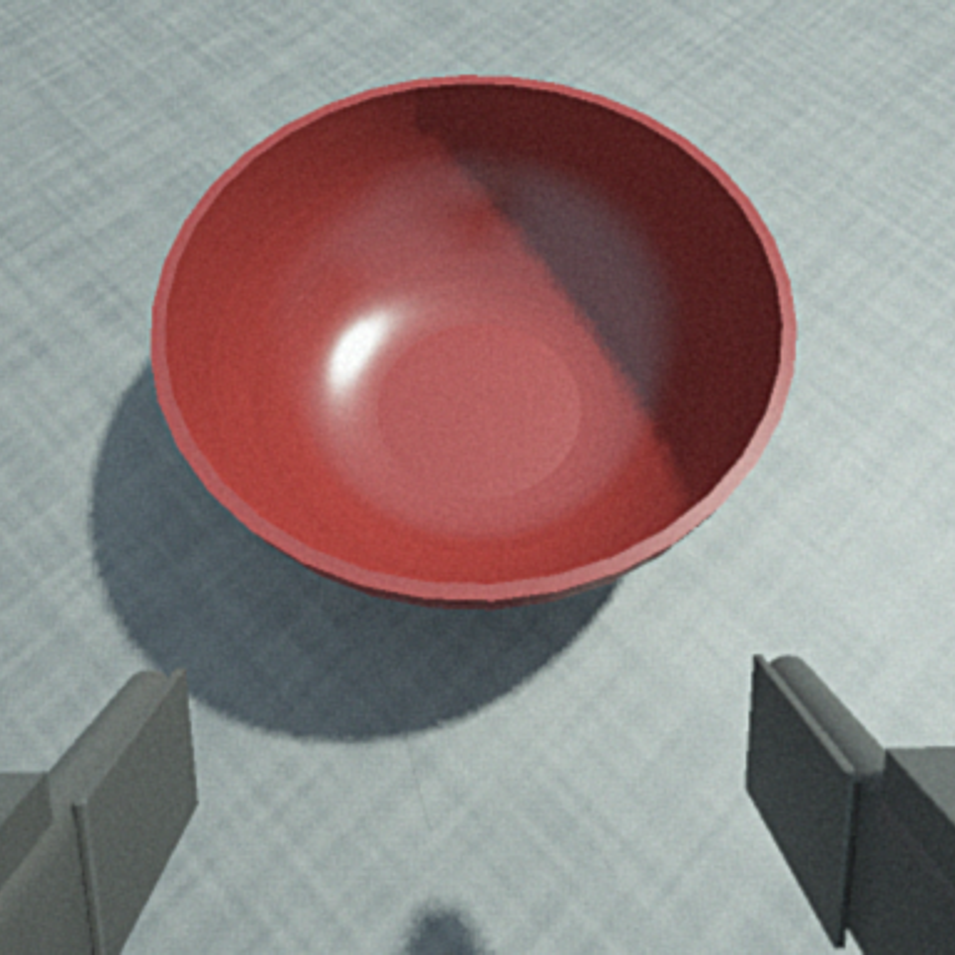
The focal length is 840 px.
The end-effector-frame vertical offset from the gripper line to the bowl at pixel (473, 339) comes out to 4.4 centimeters up.
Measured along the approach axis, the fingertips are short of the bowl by 13.4 centimeters.
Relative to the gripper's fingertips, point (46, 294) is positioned 12.2 centimeters to the left, 5.6 centimeters up and 15.2 centimeters forward.
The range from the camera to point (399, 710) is 19.3 centimeters.
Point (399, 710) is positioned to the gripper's left.
